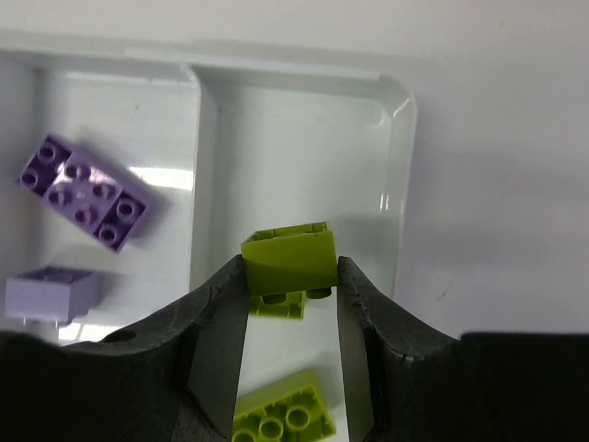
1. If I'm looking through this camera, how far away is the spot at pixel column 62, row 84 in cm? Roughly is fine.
Along the camera's viewing axis, the spot at pixel column 62, row 84 is 22 cm out.
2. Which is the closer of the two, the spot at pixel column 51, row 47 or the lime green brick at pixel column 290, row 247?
Between the spot at pixel column 51, row 47 and the lime green brick at pixel column 290, row 247, the one closer to the camera is the lime green brick at pixel column 290, row 247.
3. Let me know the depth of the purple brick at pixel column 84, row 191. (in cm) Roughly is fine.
The purple brick at pixel column 84, row 191 appears at a camera distance of 20 cm.
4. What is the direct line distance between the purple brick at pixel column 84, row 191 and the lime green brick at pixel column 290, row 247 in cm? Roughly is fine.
The vector from the purple brick at pixel column 84, row 191 to the lime green brick at pixel column 290, row 247 has a length of 13 cm.
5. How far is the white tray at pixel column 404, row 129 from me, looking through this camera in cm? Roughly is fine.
The camera's distance to the white tray at pixel column 404, row 129 comes out to 19 cm.
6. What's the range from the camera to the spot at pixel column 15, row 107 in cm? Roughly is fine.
The range from the camera to the spot at pixel column 15, row 107 is 20 cm.
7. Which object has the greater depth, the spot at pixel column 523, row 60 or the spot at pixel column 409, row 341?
Between the spot at pixel column 523, row 60 and the spot at pixel column 409, row 341, the object deeper in the scene is the spot at pixel column 523, row 60.
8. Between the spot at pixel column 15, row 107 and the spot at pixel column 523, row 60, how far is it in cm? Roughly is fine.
Measured in 3D, the distance from the spot at pixel column 523, row 60 to the spot at pixel column 15, row 107 is 27 cm.
